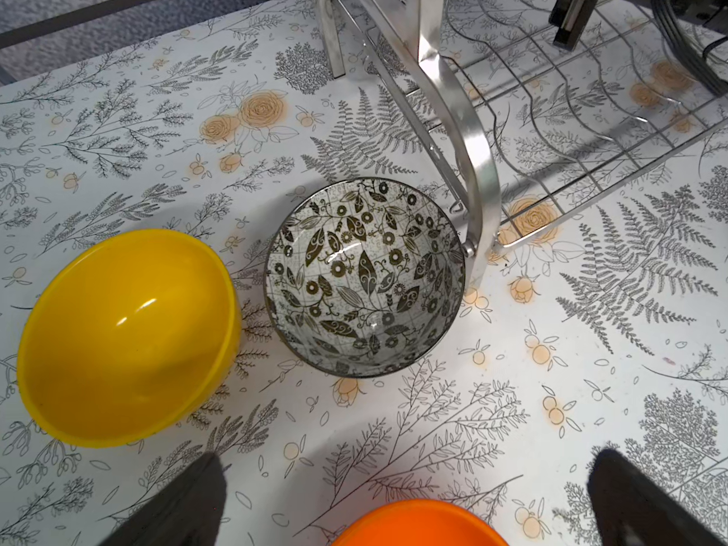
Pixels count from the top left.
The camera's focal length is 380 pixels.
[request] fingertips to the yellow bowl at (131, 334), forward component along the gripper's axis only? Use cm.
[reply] 13.2
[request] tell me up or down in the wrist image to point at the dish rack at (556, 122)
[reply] up
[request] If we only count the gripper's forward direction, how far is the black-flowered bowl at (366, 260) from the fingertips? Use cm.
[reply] 18.0
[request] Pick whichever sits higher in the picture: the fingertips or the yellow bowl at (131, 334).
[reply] the yellow bowl at (131, 334)
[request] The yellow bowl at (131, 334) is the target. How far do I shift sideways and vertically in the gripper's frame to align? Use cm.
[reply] 17.5 left, then 6.4 down
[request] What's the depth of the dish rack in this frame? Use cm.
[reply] 34.2
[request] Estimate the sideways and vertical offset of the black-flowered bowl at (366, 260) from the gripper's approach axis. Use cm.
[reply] 2.7 left, then 3.9 down
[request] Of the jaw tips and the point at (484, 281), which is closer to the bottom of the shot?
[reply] the jaw tips
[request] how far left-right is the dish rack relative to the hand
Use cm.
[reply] 13.9 right
